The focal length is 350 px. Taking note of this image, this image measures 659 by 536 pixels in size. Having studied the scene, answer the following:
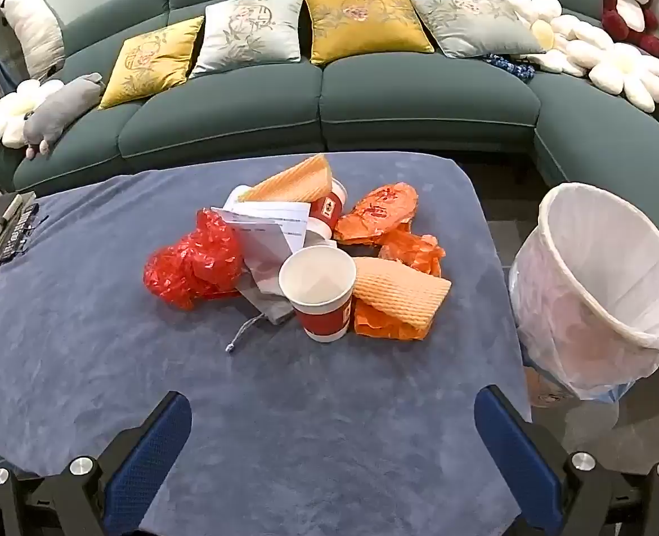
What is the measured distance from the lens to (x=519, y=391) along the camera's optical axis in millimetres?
297

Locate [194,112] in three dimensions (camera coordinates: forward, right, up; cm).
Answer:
(95.7, -42.1, 49.5)

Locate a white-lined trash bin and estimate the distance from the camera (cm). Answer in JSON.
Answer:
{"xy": [605, 290], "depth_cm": 41.2}

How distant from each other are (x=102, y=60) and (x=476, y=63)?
1622mm

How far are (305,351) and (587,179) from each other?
30.24 inches

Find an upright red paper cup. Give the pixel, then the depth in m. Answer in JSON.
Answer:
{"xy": [321, 295], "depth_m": 0.297}

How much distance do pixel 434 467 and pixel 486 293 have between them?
0.680 ft

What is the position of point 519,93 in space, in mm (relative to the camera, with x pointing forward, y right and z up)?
(859, 583, 549)

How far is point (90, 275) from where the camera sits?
45.7 centimetres

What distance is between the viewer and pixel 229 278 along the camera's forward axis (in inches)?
14.01

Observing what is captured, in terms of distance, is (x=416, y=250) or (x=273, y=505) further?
(x=416, y=250)

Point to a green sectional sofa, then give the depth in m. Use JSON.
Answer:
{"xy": [385, 98], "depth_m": 0.900}

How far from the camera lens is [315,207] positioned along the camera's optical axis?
1.351 feet

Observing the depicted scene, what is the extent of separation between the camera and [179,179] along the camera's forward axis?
1.928ft

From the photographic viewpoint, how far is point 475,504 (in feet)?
0.77

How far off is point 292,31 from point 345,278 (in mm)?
1175

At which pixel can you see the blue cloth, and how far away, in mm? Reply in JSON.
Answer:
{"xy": [104, 374], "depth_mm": 346}

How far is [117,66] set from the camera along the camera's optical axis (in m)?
1.07

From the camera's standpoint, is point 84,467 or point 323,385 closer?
point 84,467

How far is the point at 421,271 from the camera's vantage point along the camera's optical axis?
384 millimetres

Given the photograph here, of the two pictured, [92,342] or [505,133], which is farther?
[505,133]
